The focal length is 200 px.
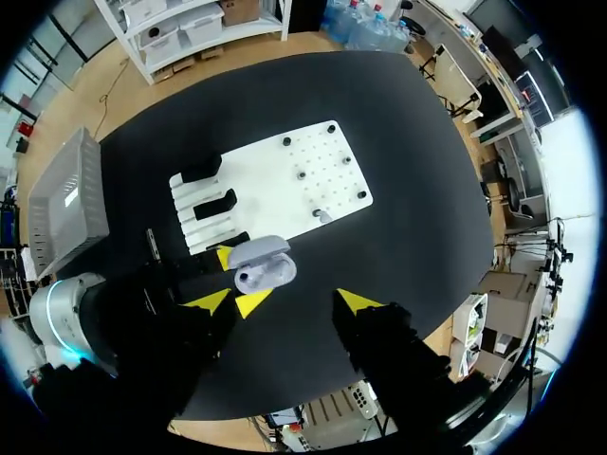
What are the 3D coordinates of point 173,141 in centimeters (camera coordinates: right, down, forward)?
(-20.5, -13.8, 28.5)

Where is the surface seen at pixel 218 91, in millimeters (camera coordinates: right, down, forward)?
(-136, -243, 300)

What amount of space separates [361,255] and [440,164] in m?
0.282

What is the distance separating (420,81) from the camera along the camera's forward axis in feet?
1.183

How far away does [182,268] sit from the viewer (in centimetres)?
14.8

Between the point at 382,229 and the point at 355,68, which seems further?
the point at 355,68

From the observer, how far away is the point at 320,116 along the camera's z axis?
0.313 meters

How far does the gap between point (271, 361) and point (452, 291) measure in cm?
40.7

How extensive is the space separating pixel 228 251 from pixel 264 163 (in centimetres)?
17.7

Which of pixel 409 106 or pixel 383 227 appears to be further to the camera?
pixel 409 106

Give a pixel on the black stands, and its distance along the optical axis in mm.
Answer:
(213,203), 258 mm

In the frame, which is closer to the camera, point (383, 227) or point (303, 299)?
point (303, 299)

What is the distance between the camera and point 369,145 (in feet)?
1.046

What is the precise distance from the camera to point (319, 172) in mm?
301

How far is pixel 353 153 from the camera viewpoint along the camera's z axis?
1.031ft

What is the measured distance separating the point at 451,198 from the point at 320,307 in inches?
14.26

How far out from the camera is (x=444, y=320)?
0.315 m

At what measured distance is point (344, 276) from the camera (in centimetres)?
30.0
